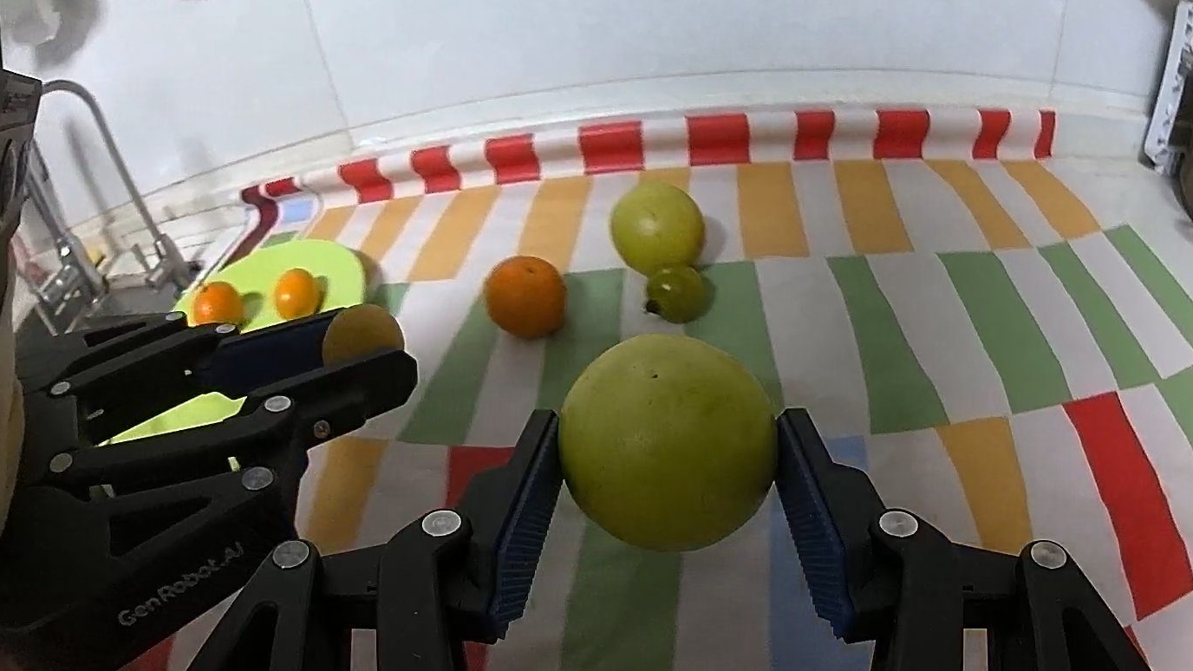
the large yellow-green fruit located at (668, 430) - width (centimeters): 4.5
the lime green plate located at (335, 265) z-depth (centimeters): 30.4
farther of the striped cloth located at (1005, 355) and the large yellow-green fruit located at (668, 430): striped cloth
